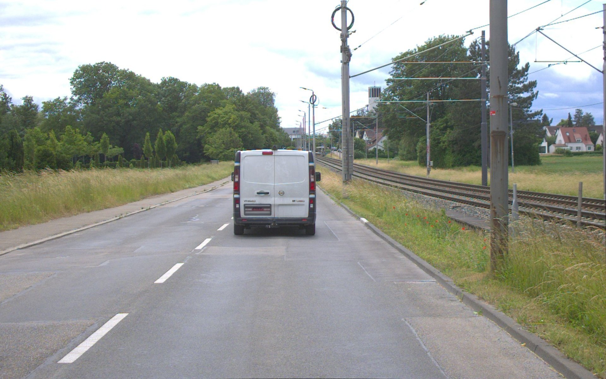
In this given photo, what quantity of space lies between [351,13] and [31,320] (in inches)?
1445

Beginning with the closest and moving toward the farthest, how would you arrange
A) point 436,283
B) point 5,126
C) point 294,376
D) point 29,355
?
1. point 294,376
2. point 29,355
3. point 436,283
4. point 5,126

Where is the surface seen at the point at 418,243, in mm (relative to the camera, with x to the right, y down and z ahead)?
(2267, 1114, 20872)

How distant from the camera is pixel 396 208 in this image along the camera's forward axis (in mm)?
31160

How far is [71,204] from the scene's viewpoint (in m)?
35.1

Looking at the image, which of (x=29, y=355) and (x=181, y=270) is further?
(x=181, y=270)

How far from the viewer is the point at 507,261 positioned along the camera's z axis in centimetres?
1285

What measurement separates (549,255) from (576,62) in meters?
37.4

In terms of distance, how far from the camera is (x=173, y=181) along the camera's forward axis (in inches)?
2568

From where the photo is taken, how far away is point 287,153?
23128 mm

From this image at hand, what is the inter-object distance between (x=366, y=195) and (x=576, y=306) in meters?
28.7

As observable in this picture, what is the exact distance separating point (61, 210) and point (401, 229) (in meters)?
12.5

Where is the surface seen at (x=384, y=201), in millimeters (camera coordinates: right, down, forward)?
(2585, 495, 33625)

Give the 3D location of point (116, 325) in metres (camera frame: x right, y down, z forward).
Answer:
(-1.81, 1.36, 10.65)

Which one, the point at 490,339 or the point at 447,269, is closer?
the point at 490,339

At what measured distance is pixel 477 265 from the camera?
15418mm

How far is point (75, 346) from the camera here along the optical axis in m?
9.41

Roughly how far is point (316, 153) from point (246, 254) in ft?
15.1

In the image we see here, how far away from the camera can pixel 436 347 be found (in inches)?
369

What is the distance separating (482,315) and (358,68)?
35823 mm

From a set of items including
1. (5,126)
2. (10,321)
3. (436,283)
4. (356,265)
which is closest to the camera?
(10,321)

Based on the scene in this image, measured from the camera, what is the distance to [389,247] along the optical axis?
823 inches

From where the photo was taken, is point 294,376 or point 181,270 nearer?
point 294,376
